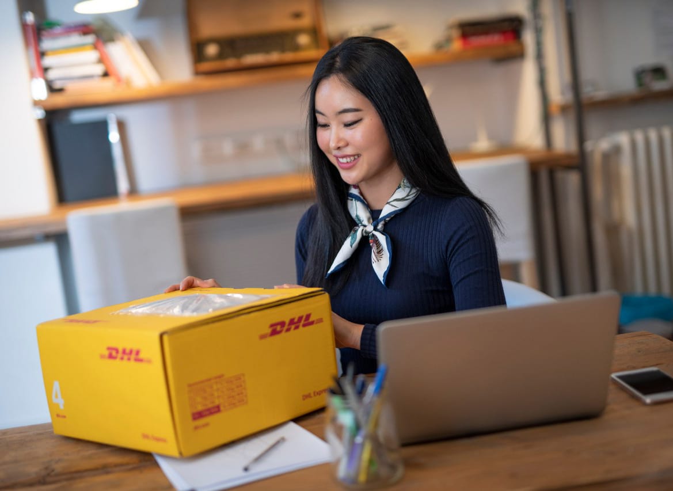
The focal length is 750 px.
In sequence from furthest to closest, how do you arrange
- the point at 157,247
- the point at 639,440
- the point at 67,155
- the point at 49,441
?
1. the point at 67,155
2. the point at 157,247
3. the point at 49,441
4. the point at 639,440

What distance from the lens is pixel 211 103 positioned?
3.54 meters

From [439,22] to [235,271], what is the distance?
1.55m

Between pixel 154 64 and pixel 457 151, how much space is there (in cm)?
149

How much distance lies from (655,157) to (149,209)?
2183 millimetres

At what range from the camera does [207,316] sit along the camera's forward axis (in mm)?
998

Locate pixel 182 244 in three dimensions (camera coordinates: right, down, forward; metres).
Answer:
(-0.56, 0.00, 2.76)

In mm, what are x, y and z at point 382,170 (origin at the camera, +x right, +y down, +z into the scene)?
(96, -156, 1569)

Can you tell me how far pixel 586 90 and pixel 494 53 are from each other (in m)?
0.50

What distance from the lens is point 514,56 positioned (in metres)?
3.48

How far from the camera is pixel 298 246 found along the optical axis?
1750mm

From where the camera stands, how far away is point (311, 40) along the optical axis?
3.38 meters

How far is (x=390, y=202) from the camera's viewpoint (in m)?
1.53

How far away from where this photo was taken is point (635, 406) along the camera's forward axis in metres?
1.05

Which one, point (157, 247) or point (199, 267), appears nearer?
point (157, 247)

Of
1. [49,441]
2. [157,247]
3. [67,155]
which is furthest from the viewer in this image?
[67,155]

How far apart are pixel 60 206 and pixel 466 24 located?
1955 millimetres

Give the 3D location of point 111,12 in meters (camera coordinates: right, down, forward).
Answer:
(-1.00, -1.04, 3.37)

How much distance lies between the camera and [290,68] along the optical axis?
10.7ft

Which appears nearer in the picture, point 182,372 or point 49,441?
point 182,372

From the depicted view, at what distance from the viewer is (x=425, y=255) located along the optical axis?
4.87 feet

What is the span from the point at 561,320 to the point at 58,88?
2795mm

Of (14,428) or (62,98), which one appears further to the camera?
(62,98)
